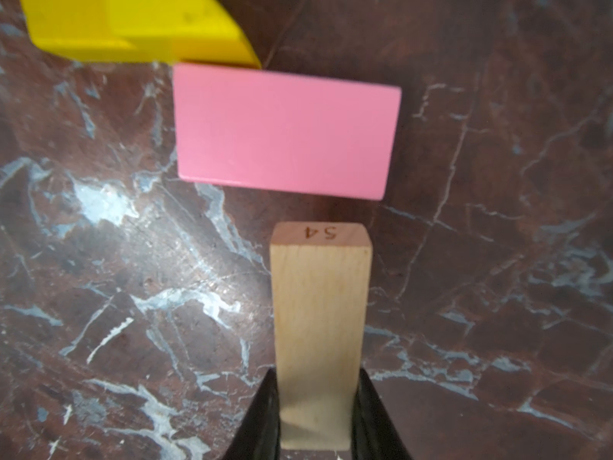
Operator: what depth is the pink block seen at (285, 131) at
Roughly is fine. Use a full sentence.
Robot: From the lens, the pink block seen at (285, 131) is about 7 centimeters away.
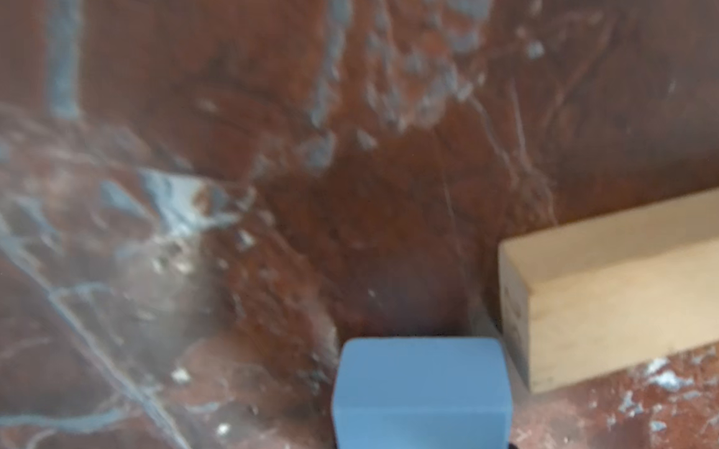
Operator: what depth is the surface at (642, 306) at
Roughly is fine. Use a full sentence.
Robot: From the lens, the surface at (642, 306) is about 7 centimeters away.
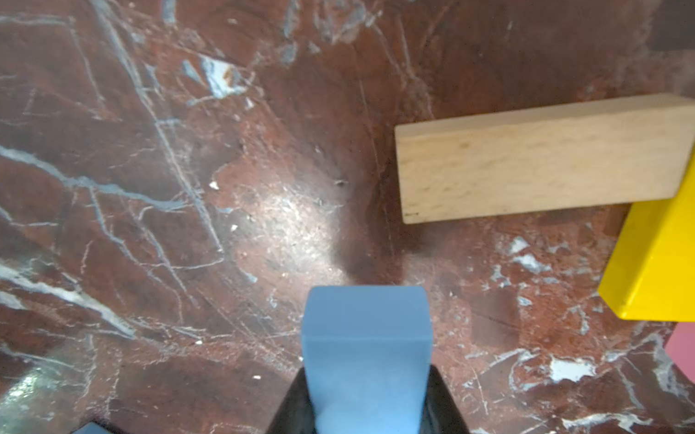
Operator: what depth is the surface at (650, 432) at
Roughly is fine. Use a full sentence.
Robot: From the lens, the surface at (650, 432) is about 15 centimeters away.
